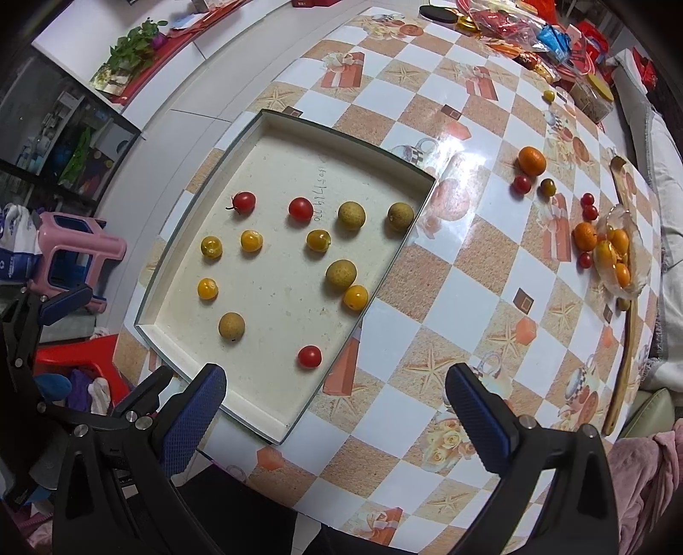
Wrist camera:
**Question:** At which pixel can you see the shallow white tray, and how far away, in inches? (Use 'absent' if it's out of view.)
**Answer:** (273, 124), 10.3 inches

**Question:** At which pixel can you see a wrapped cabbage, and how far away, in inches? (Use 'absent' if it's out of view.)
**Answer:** absent

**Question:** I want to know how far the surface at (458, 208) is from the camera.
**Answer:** 9.7 inches.

